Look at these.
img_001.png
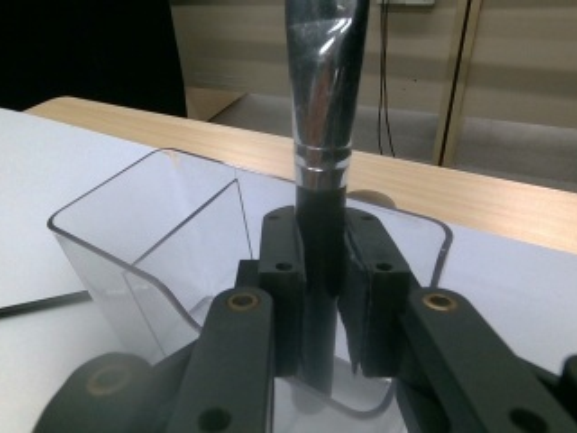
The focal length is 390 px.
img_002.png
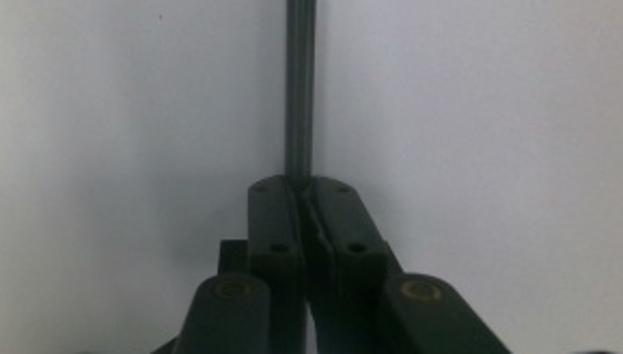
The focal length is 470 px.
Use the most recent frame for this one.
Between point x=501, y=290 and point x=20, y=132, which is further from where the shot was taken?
point x=501, y=290
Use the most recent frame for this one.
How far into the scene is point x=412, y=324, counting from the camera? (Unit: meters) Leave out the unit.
0.062
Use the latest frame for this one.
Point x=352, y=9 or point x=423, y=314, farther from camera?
point x=352, y=9
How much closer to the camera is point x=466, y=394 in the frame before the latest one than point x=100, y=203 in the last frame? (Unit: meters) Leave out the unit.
0.056
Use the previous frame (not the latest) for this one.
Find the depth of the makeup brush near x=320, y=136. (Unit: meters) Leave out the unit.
0.077
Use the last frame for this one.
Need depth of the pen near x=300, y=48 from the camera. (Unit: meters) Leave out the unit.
0.100
